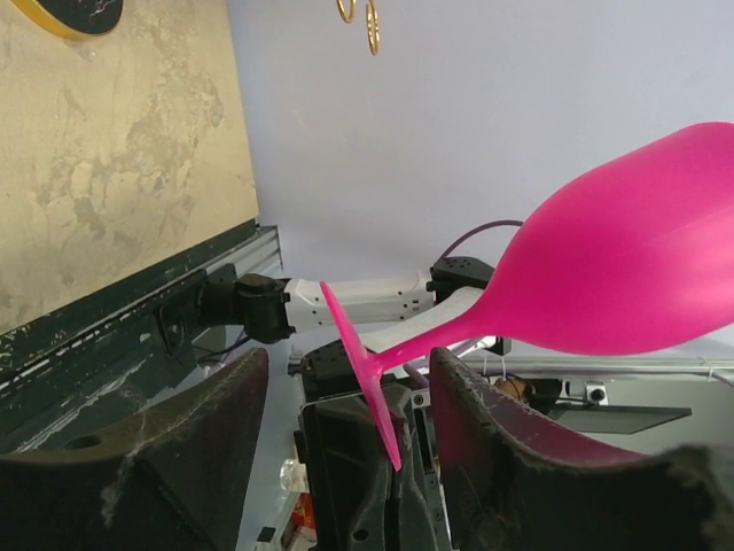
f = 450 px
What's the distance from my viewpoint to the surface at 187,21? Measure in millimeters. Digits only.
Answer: 641
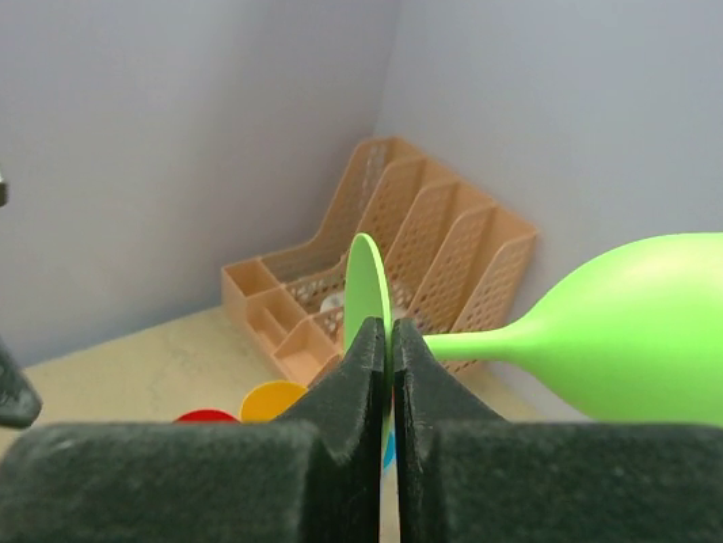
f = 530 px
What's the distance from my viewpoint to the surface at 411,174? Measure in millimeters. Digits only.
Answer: 874
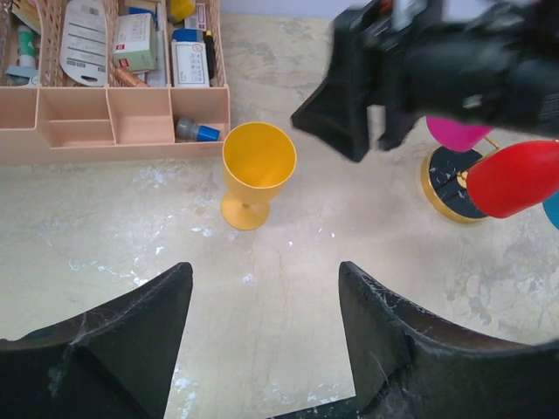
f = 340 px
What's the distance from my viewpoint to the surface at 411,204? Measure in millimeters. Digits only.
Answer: 595
